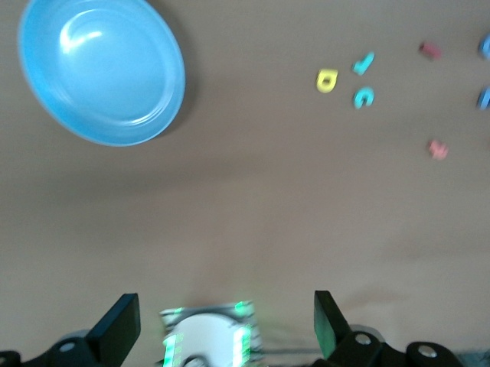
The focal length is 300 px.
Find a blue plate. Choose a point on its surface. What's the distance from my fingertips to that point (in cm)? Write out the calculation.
Where the fingertips would meet: pixel (228, 298), depth ≈ 16.4 cm
Blue plate: pixel (102, 64), depth ≈ 38.2 cm
Forward = object depth − fingertip depth = 38.2 − 16.4 = 21.8 cm
Right of the fingertips ≈ -17.7 cm
Down from the fingertips ≈ -22.1 cm
Total distance = √(forward² + right² + down²) = √(21.8² + (-17.7)² + (-22.1)²) = 35.7 cm
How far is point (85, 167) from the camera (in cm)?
46.1
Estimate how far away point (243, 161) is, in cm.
46.0
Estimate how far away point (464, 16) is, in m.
0.367
